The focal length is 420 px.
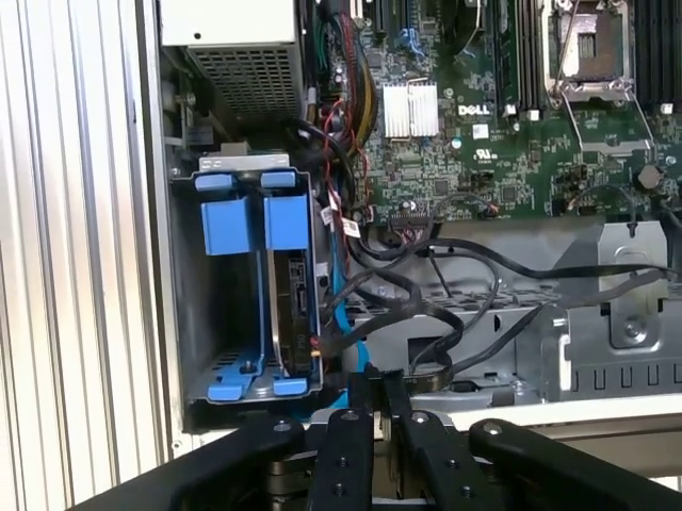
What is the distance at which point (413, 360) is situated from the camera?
0.265 meters

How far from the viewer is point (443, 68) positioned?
34.4 cm

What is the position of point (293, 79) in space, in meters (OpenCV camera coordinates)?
(-0.027, -0.104, 0.240)

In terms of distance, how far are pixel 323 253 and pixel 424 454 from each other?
19.7 centimetres

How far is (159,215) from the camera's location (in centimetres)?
19.2

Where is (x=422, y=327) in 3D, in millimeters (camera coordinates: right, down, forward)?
(53, 43, 273)

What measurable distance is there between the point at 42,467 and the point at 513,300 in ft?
1.314

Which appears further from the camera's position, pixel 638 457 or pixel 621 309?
pixel 621 309

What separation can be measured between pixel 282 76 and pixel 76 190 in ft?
0.721

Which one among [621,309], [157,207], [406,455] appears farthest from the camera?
[621,309]

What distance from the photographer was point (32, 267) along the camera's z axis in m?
0.341

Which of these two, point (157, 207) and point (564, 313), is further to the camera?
point (564, 313)

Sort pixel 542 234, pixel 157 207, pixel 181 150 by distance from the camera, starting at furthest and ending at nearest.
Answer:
1. pixel 542 234
2. pixel 181 150
3. pixel 157 207

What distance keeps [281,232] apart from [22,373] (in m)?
0.288

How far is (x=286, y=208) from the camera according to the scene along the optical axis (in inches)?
8.18

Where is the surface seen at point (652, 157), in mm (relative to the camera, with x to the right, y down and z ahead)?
(267, -89, 356)

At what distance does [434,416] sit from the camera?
0.108 m

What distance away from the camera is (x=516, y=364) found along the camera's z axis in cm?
27.4

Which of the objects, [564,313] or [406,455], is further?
[564,313]

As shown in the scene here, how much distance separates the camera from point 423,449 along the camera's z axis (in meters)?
0.090

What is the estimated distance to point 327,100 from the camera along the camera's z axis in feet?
1.089

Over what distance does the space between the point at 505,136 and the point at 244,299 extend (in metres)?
0.254

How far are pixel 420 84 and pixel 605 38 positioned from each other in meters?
0.165
